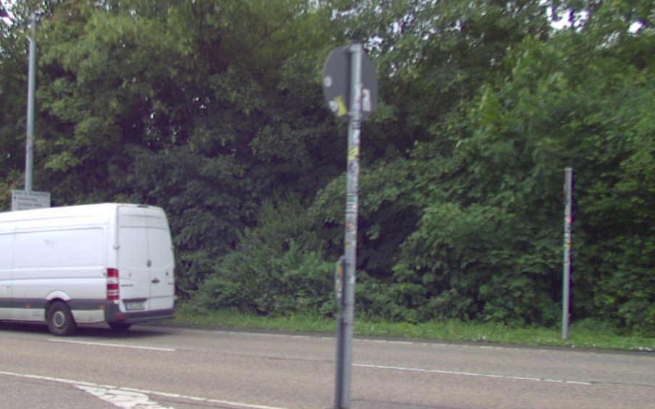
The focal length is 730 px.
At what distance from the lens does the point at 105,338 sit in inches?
504

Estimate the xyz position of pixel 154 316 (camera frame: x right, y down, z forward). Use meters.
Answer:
(-3.01, 1.90, 12.41)

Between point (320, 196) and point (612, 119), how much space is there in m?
7.77

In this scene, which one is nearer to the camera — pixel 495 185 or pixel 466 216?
pixel 466 216

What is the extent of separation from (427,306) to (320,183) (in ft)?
17.5

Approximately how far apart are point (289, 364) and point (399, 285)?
26.1 feet

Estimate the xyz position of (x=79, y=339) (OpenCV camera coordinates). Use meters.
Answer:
(-4.75, 2.53, 13.36)

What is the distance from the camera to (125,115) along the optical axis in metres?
19.8

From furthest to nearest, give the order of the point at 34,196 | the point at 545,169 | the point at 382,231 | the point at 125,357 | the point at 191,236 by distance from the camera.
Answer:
the point at 34,196 → the point at 382,231 → the point at 545,169 → the point at 191,236 → the point at 125,357

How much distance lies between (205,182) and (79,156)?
538cm

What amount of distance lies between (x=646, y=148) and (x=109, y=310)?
9195mm

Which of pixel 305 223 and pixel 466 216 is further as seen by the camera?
pixel 305 223

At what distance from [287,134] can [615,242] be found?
7.38 meters

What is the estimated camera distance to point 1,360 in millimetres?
10240

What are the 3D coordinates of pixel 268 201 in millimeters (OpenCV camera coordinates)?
(-1529, -87, 18688)

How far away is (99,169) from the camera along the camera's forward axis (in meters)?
20.8

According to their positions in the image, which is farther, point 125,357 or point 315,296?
point 315,296

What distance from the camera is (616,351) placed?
11.9 meters

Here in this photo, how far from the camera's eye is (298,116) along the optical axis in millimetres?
19848

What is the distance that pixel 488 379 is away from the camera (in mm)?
8914

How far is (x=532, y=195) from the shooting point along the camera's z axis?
14285 mm

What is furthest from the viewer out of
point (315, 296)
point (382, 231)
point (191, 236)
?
point (382, 231)

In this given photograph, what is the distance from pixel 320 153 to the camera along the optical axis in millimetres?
19947
